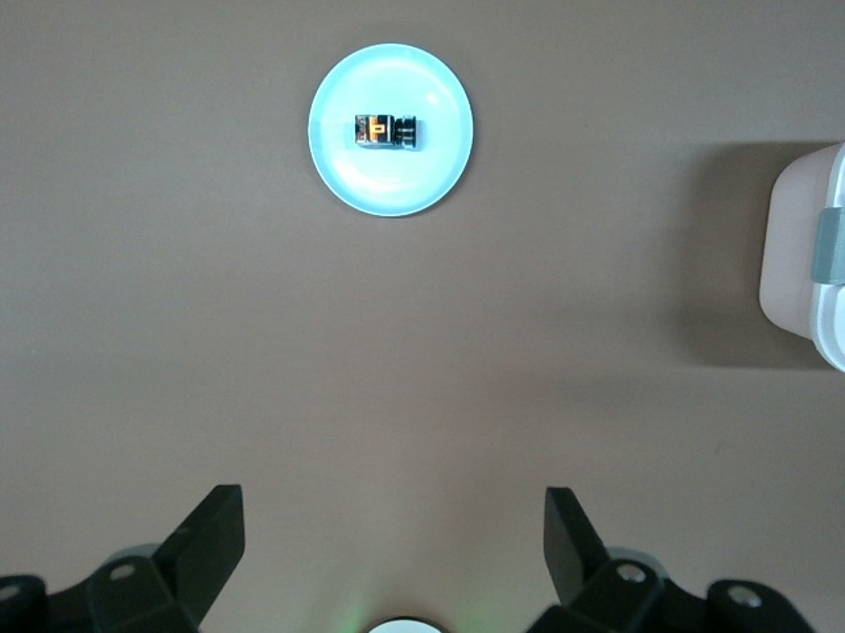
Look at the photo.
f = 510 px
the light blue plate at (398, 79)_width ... 18.2 centimetres.
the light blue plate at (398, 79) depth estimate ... 56.9 centimetres.
